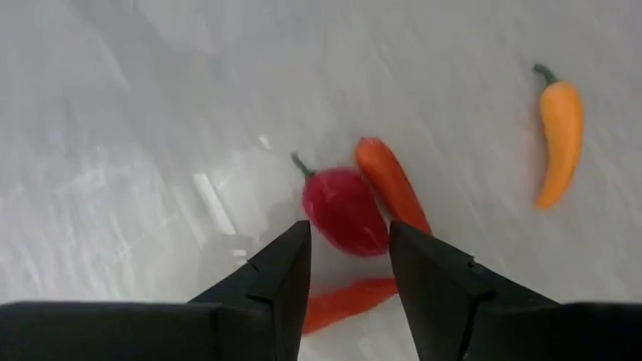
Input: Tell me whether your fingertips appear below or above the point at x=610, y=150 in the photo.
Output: below
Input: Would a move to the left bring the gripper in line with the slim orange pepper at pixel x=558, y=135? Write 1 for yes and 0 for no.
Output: 0
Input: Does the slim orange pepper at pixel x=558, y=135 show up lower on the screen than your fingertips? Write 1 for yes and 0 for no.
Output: 0
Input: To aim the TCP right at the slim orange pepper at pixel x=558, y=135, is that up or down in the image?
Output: up
